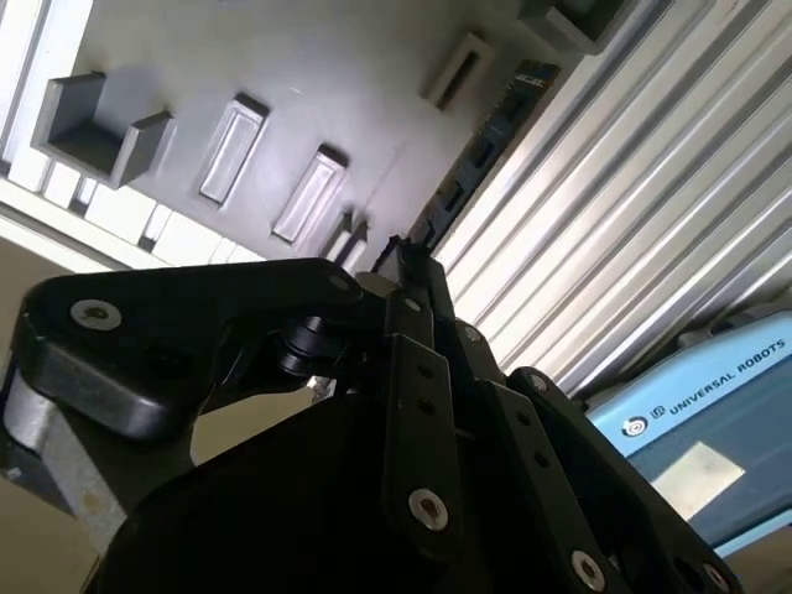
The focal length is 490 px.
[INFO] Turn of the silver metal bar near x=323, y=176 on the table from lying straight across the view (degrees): 57 degrees
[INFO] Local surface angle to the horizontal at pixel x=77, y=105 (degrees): 87 degrees
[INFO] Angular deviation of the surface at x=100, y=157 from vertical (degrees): 5 degrees
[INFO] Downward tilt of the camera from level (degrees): 60 degrees
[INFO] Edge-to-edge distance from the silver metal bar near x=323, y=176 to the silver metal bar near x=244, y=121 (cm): 2.7cm
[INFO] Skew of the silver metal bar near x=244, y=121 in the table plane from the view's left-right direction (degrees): 57 degrees
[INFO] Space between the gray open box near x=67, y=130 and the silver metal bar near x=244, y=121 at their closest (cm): 2.1cm
